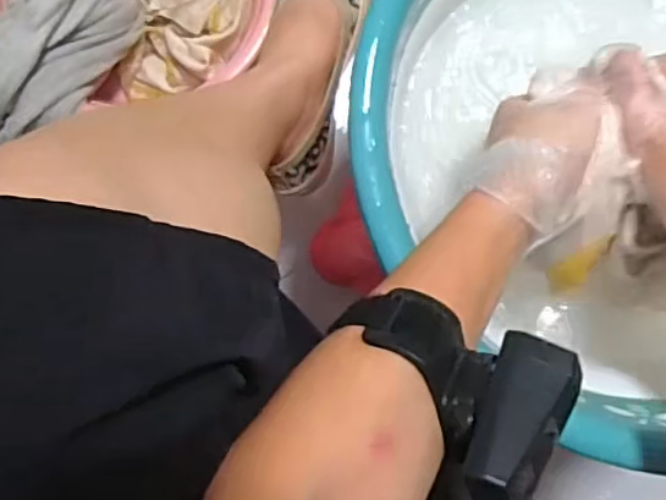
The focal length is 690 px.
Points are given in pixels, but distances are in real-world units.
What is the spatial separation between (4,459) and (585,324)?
1.376ft

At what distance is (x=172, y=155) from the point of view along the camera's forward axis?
10.68 inches

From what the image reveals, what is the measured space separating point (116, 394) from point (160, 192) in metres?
0.077

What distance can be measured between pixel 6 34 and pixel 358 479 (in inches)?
21.32

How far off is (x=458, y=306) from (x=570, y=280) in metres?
0.129

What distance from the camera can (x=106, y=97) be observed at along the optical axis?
725 millimetres

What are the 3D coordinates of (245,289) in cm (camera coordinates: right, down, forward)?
(-3.3, 1.3, 25.8)

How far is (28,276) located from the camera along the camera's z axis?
187 millimetres

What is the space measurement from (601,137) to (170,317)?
0.287m

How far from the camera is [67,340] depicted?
0.194 m

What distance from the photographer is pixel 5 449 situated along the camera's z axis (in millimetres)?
186

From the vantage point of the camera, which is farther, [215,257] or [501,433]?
[501,433]

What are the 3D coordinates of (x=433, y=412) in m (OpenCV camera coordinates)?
(0.039, 0.064, 0.294)

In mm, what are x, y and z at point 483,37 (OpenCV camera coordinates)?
(109, -157, 494)

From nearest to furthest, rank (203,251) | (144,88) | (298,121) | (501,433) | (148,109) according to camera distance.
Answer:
(203,251)
(501,433)
(148,109)
(298,121)
(144,88)

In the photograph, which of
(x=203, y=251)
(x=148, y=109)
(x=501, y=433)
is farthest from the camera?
(x=148, y=109)

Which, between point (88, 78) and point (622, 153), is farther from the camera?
point (88, 78)

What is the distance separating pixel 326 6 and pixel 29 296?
0.427m

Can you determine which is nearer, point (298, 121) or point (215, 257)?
point (215, 257)

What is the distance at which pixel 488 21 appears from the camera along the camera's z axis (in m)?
0.492

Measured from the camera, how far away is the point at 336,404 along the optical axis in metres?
0.268

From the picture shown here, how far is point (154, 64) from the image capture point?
0.730m

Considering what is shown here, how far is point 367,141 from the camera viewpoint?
1.276 ft
